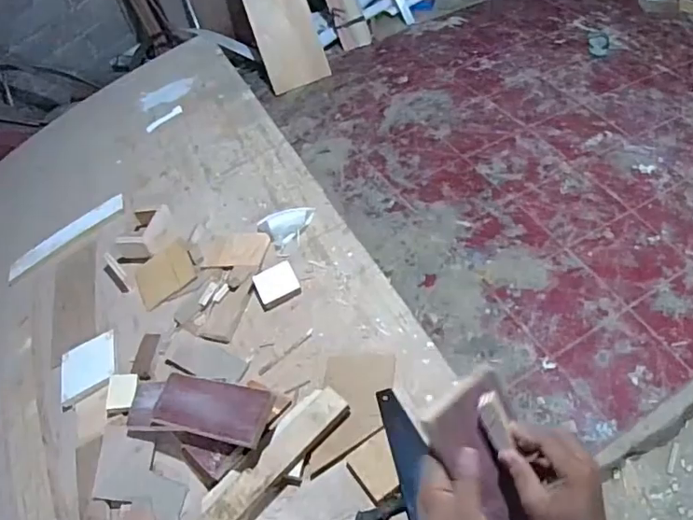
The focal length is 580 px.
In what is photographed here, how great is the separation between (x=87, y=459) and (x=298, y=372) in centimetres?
46.6

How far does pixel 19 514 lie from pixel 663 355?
1.697 m

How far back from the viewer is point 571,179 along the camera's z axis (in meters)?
2.014

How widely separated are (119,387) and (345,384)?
0.488 metres

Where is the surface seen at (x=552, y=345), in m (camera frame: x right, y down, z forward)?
(0.596, 0.242, 1.583)

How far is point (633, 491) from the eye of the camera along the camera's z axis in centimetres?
134.3

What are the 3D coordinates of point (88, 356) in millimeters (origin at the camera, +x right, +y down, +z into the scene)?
(-586, 183, 1183)

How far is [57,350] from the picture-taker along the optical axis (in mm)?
1235

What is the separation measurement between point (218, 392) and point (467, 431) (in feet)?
1.835

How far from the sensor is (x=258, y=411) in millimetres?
883

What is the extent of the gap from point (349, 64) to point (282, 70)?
0.354 meters

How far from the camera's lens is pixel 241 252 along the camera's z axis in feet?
4.124

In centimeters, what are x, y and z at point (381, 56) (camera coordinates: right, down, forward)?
(13.7, -108.2, 292.5)

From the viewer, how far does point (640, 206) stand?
73.32 inches

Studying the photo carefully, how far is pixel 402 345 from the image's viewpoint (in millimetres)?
997

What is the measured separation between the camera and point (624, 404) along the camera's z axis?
4.583ft

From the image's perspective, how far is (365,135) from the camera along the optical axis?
2497 mm
